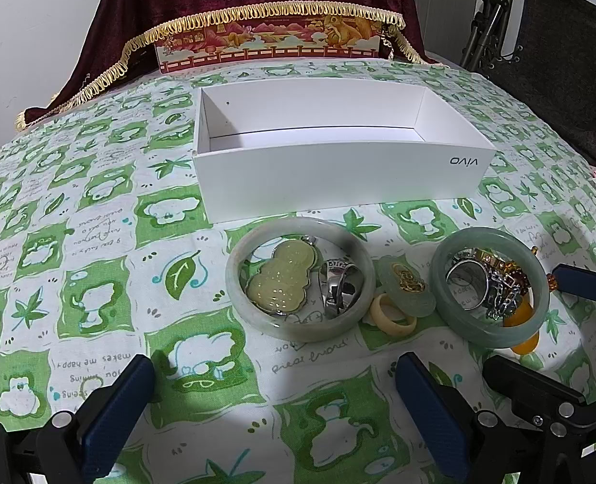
What's the z-distance of the spot at (222, 66) from the camera? I need it in cm. -> 41.5
Estimate the extra distance from the camera to the spot at (83, 111) compared with the spot at (105, 465). I need it in cm. -> 25.5
Which lies at the greater depth: the spot at (301, 241) or the spot at (391, 424)? -> spot at (301, 241)
30 centimetres: is the spot at (478, 62) farther than that from the camera? (yes/no) -> yes
